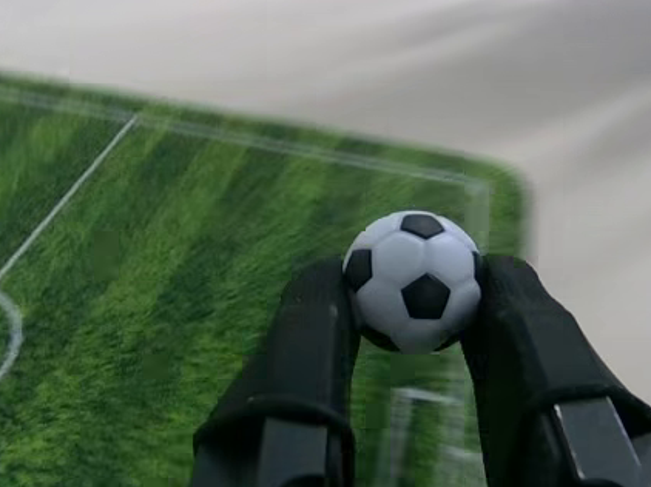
Depth to the point at (104, 366), please. (in m) -> 0.126
Depth to the point at (168, 116), please. (in m) -> 0.194
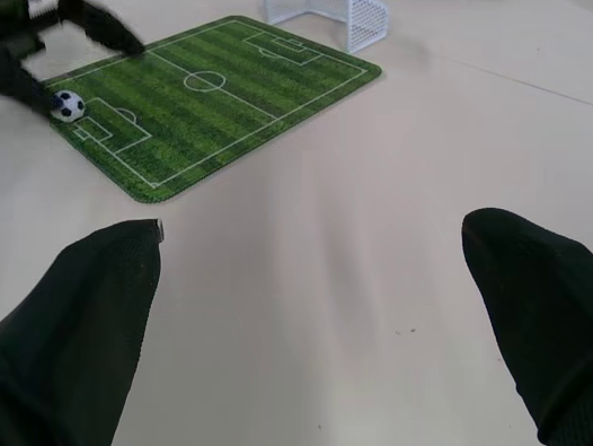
Depth to the point at (298, 273), please. (in m) -> 0.224
Depth to the point at (2, 172), please. (in m) -> 0.282
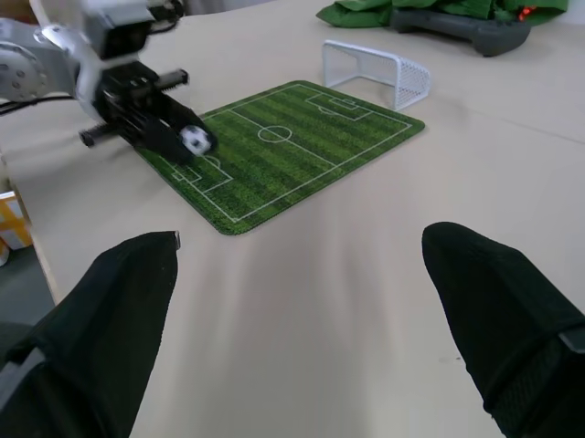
Depth to the point at (443, 289), please. (in m) -> 0.090
Depth to the point at (180, 405), please. (in m) -> 0.168
